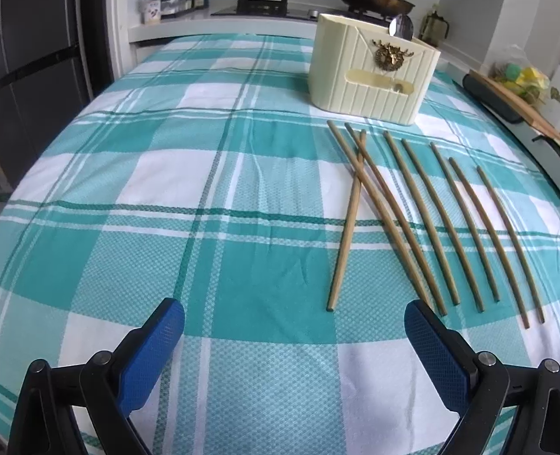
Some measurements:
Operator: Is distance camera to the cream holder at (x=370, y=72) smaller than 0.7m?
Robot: Yes.
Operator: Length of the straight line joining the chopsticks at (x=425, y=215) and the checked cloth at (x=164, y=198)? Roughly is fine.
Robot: 22cm.
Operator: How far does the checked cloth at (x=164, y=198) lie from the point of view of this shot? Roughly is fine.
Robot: 20cm.
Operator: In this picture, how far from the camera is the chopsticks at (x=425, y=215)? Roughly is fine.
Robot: 21cm.
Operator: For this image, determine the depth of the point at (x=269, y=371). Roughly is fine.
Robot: 13cm.
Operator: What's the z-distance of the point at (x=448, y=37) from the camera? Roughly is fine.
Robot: 81cm.
